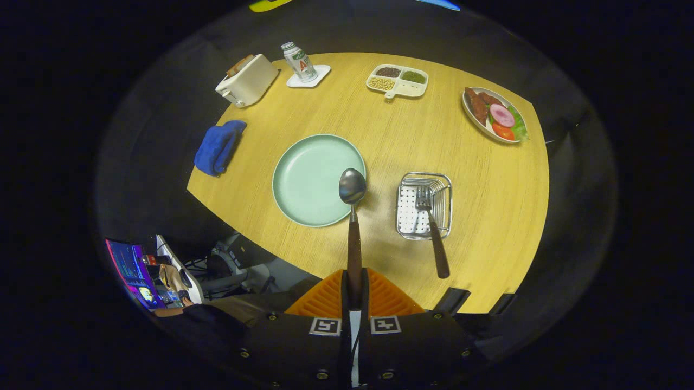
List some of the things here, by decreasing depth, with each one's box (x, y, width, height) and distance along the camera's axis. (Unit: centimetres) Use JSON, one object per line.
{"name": "white food plate", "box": [286, 65, 45, 23], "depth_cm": 43.0}
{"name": "blue towel", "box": [194, 120, 53, 57], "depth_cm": 38.2}
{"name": "light green plate", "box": [273, 134, 93, 93], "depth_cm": 37.3}
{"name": "white food plate", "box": [365, 64, 64, 35], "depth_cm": 34.7}
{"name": "metal wire basket", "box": [395, 172, 58, 68], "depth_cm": 31.9}
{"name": "fork with wooden handle", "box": [415, 188, 35, 91], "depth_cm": 31.3}

